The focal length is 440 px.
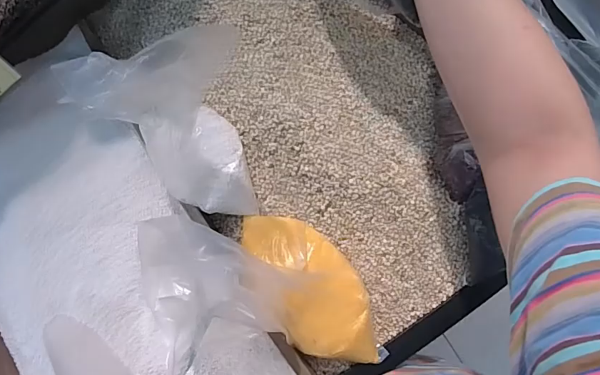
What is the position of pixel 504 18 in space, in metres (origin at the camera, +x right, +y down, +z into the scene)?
(0.144, -0.132, 0.281)

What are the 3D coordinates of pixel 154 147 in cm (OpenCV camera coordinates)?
(-14.4, -4.5, 42.6)

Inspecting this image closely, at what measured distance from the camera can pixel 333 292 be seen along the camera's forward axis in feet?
1.53

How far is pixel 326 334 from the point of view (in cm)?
45.8

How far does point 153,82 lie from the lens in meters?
0.35

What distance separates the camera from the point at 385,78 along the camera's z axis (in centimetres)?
57.7

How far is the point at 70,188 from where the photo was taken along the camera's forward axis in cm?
55.1

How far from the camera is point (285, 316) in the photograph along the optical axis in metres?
0.46

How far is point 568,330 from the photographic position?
17.4 centimetres

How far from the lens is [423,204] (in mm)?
498

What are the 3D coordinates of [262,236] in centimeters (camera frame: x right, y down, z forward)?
(-4.4, 5.8, 51.5)

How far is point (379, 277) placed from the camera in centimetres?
50.3
